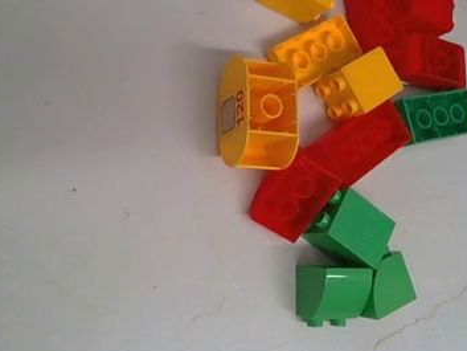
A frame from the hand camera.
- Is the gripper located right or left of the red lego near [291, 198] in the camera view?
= left
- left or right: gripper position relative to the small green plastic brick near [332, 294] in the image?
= left
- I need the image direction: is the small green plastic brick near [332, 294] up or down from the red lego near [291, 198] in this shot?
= down
